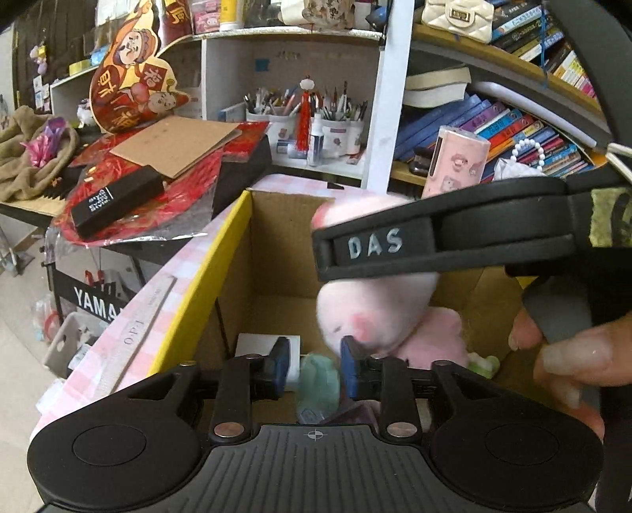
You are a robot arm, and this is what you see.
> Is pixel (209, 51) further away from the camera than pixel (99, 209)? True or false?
true
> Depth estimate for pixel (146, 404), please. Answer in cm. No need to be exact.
roughly 6 cm
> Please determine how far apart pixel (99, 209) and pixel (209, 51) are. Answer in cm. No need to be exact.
roughly 45 cm
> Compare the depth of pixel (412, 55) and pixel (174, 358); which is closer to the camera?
pixel (174, 358)
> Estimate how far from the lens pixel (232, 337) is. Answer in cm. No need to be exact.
roughly 22 cm
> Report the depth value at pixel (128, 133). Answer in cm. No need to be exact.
roughly 56 cm
